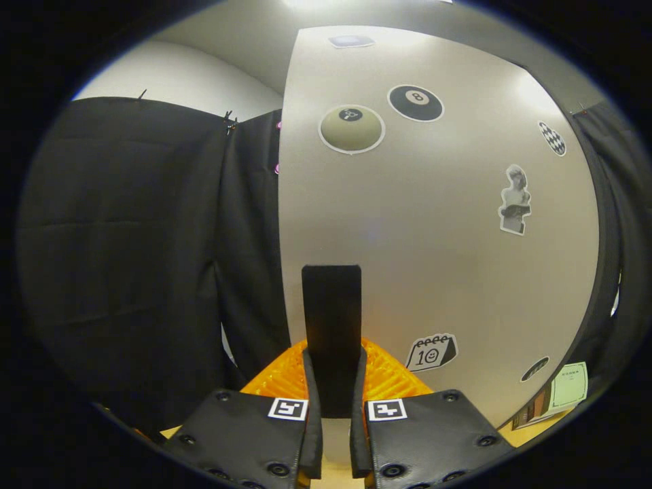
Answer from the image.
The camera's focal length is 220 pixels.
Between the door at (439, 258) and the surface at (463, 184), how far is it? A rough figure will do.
The direct distance between the surface at (463, 184) and the door at (439, 258) works out to 7 centimeters.
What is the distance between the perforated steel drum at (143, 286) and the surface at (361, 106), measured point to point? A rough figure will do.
I can't see the perforated steel drum here.
